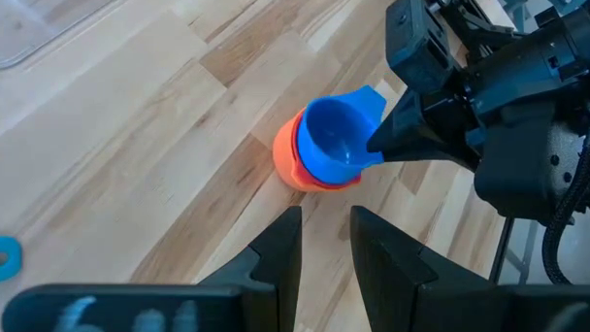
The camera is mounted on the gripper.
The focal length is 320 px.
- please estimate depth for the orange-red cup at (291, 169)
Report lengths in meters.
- 0.287 m
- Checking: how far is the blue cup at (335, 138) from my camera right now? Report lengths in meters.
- 0.299 m
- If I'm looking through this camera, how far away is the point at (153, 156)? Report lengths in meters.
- 0.276 m
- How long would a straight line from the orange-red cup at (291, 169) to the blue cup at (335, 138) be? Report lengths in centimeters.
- 5.2 cm
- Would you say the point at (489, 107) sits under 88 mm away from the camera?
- No
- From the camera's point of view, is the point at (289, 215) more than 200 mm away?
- No
